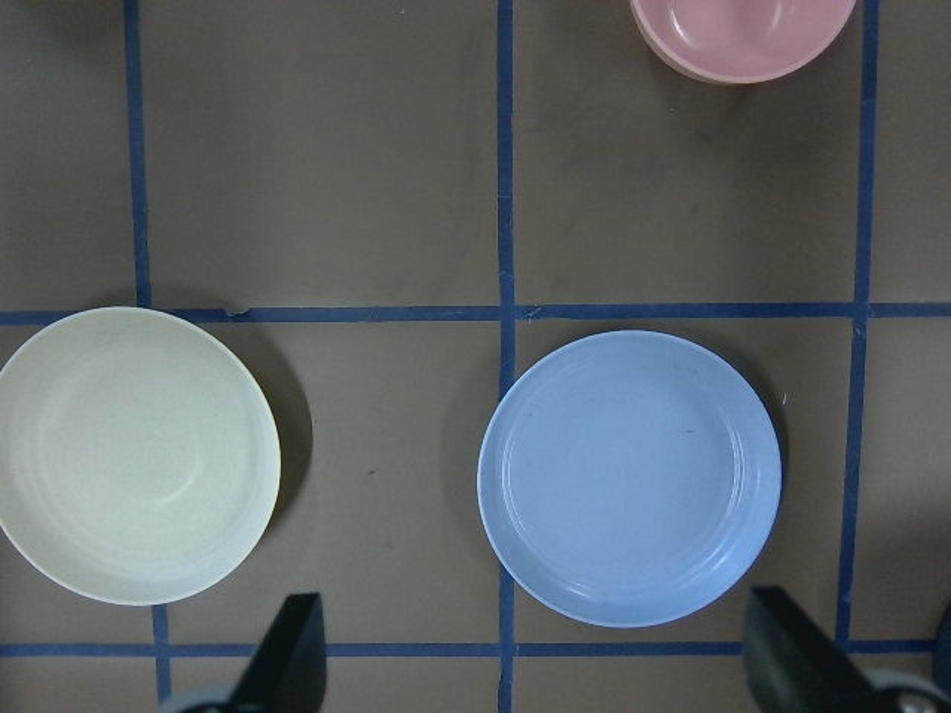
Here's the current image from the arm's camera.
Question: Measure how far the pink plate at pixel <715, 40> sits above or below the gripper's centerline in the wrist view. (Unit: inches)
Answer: About 9.0 in up.

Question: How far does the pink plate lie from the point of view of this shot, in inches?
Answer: It's roughly 17.4 in from the lens.

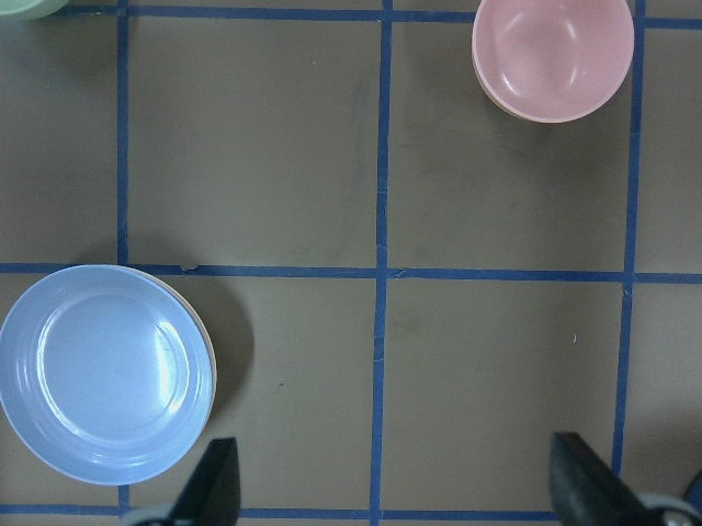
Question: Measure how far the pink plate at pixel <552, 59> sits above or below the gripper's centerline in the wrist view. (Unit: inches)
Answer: About 8.2 in up.

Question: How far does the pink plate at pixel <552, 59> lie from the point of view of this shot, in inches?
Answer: It's roughly 18.4 in from the lens.

